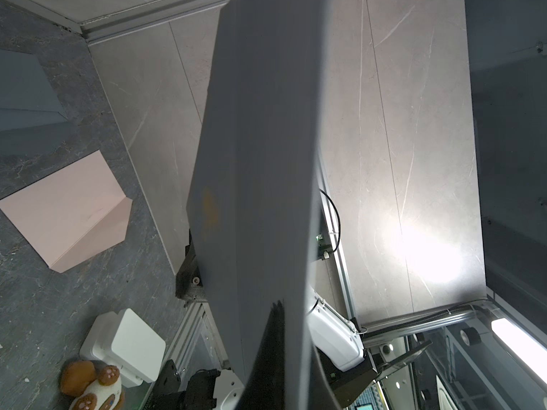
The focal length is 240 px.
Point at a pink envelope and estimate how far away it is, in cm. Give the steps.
Pixel: (69, 211)
Edge pixels: (26, 238), (121, 189)
Apparent size = sqrt((121 - 26)^2 + (238 - 189)^2) = 107 px
Real size ≈ 20.5 cm
Depth = focal length * real size / apparent size = 240 * 20.5 / 107 = 46.0 cm
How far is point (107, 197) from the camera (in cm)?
51.4
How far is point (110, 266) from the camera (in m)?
0.48
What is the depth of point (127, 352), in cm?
40.8
